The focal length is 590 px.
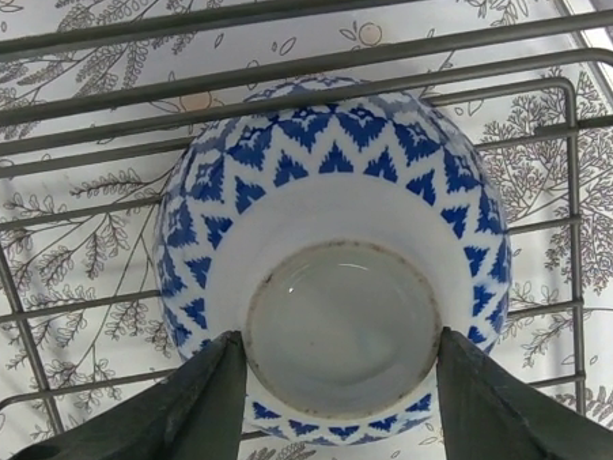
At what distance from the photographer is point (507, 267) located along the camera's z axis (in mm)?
158

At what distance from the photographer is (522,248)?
22.1 centimetres

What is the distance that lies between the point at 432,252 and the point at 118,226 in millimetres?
122

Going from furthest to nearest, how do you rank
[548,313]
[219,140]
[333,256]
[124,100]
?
[548,313] → [124,100] → [219,140] → [333,256]

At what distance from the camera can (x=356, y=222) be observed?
0.14m

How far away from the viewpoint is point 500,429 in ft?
0.28

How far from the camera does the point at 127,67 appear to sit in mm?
206

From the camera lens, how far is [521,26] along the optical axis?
7.26 inches

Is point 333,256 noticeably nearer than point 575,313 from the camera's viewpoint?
Yes

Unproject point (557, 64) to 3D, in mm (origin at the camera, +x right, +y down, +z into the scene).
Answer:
(85, -56, 197)

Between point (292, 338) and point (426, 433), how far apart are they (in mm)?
125

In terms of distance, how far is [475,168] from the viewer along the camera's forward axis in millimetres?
152

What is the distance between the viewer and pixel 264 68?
19.5 centimetres

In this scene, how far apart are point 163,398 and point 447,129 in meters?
0.10

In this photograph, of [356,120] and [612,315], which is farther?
[612,315]

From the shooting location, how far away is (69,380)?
0.755ft

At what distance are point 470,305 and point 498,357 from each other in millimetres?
91

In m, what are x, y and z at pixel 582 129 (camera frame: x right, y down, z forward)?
(0.101, -0.037, 0.212)

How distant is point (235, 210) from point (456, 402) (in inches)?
2.81

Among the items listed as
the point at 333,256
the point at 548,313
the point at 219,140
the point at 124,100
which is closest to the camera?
the point at 333,256

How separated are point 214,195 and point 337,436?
0.244ft

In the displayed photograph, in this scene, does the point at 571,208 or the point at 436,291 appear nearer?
the point at 436,291

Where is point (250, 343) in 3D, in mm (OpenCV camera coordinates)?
(-13, 27, 141)
